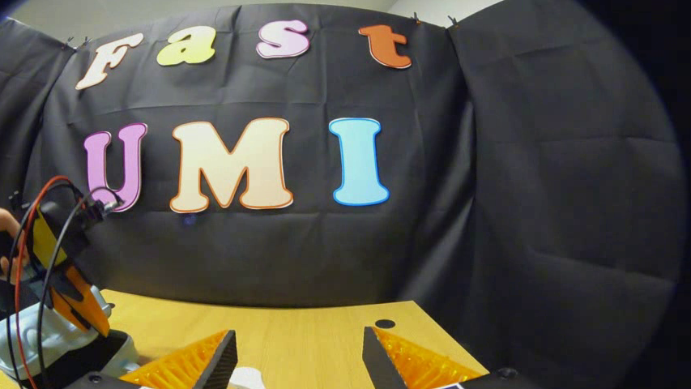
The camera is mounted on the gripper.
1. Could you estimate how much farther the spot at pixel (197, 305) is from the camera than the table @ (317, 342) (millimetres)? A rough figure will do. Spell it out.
One hundred twenty-four millimetres.
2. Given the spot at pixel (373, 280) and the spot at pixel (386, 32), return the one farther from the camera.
The spot at pixel (386, 32).
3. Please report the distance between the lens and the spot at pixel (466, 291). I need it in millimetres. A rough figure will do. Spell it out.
Eight hundred fifty-one millimetres.
